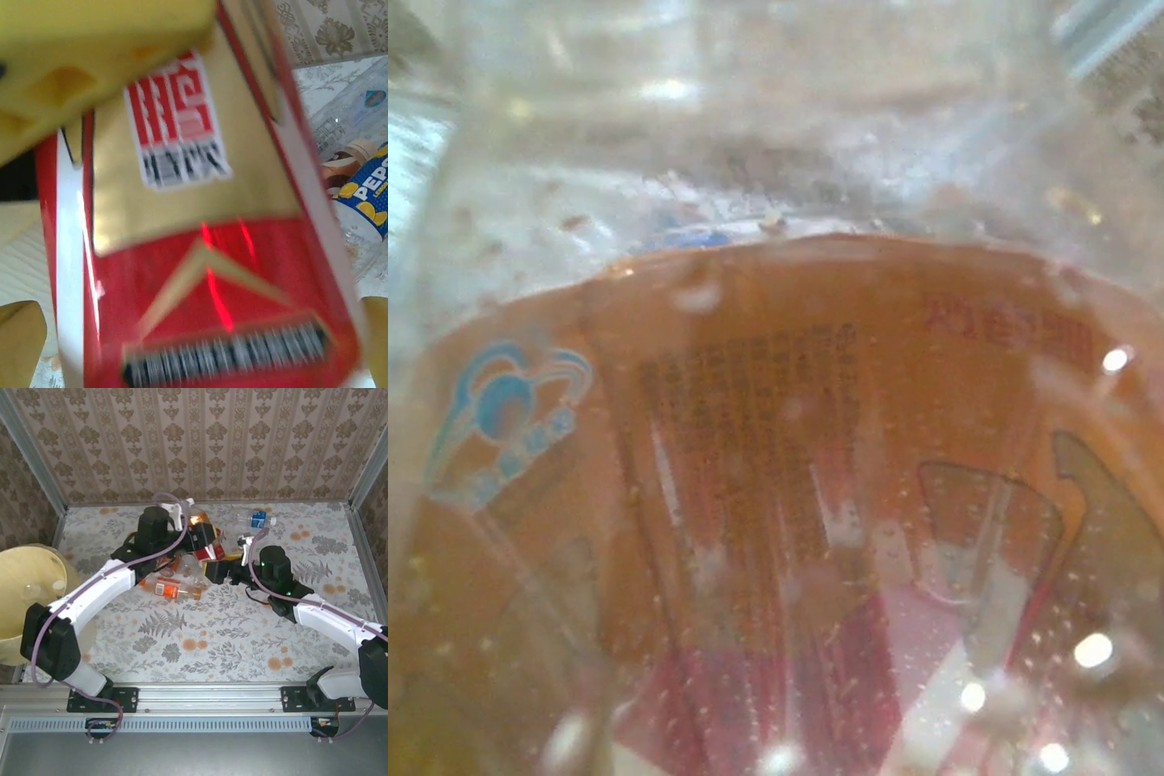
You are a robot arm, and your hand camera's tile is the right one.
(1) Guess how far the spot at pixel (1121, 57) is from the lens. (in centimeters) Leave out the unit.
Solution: 60.4
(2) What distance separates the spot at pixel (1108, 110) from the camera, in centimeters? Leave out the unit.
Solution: 61.8
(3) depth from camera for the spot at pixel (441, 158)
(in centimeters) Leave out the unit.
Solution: 41.6
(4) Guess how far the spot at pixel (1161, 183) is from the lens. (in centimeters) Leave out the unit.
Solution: 58.5
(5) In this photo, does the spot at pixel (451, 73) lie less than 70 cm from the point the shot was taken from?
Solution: Yes.
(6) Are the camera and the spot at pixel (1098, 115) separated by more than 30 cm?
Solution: Yes.
